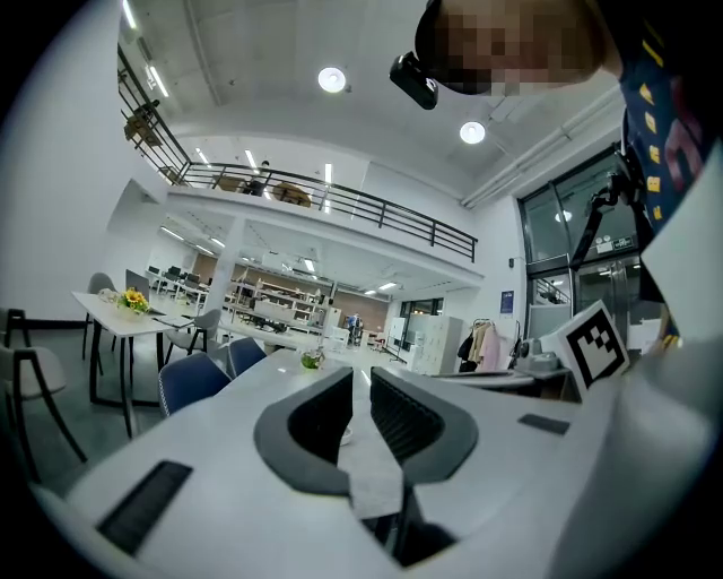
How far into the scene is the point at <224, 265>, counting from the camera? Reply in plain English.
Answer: Seen from the camera, the point at <224, 265> lies at a depth of 255.2 cm.
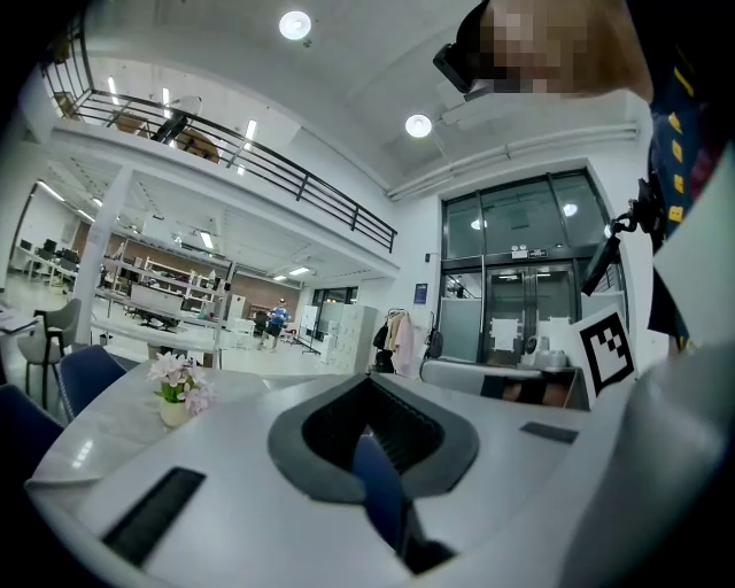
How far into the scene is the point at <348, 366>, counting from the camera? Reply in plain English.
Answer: Seen from the camera, the point at <348, 366> lies at a depth of 406.0 cm.
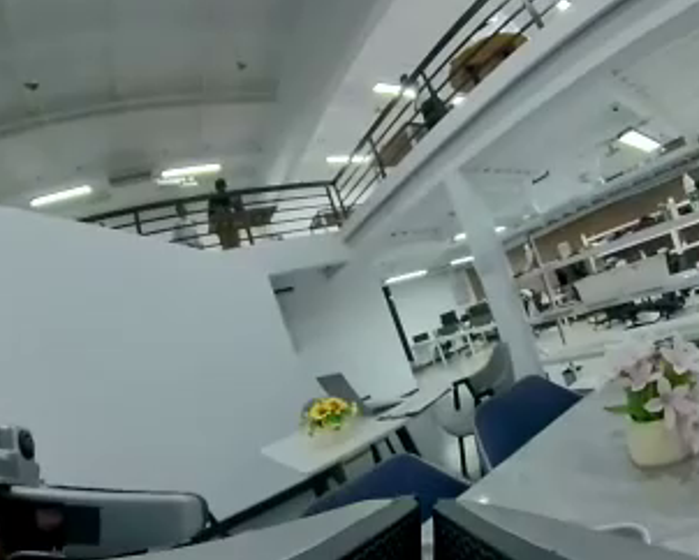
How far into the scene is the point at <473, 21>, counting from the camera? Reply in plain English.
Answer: Seen from the camera, the point at <473, 21> lies at a depth of 296.8 cm.
